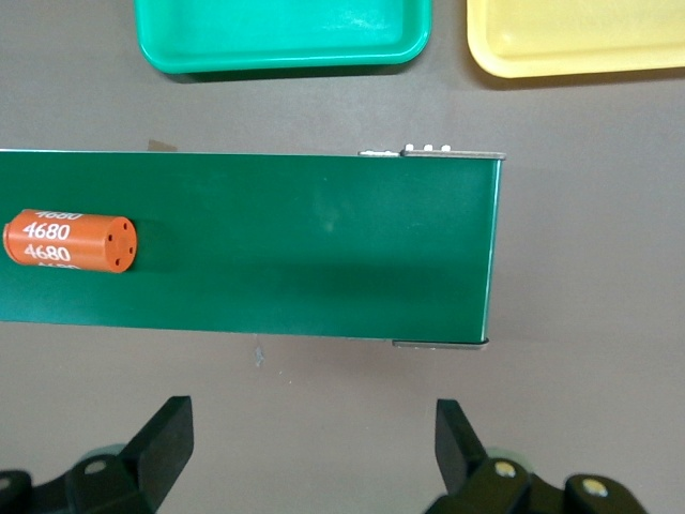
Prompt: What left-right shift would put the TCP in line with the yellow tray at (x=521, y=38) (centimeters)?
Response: Right: 16.7cm

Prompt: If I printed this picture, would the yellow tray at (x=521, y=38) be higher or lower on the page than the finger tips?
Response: Higher

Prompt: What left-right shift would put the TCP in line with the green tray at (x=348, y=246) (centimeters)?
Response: Right: 1.5cm

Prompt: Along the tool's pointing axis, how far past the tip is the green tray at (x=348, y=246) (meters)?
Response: About 0.178m

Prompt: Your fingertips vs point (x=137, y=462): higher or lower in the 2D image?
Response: Higher

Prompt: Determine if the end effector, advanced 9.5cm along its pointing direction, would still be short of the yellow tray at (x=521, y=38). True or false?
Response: True

